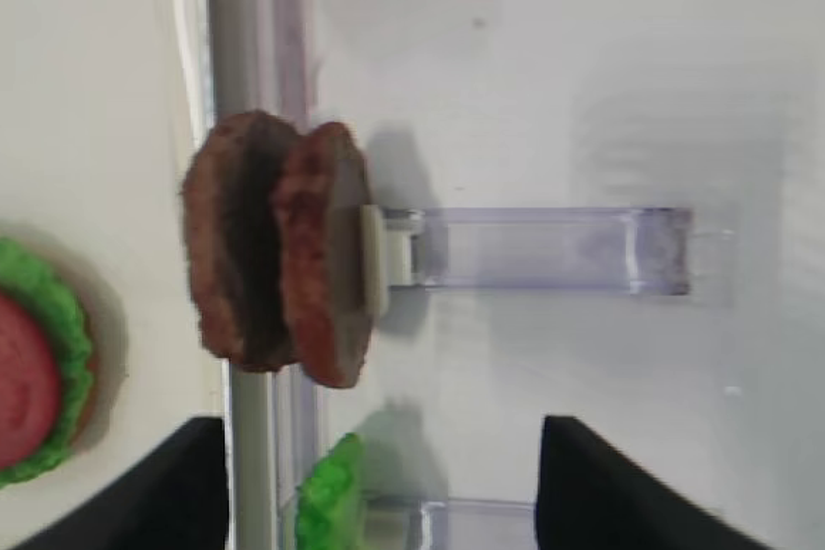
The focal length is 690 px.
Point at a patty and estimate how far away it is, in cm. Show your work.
Pixel: (235, 169)
Endpoints: (237, 365), (242, 114)
Span in the image = sqrt((242 - 237)**2 + (365 - 114)**2) = 251 px
True span ~ 8.1 cm
Distance = focal length * true span / span in the image = 690 * 8.1 / 251 = 22.3 cm
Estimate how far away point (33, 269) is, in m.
0.288
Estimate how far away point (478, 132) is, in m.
0.277
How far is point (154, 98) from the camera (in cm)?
29.2
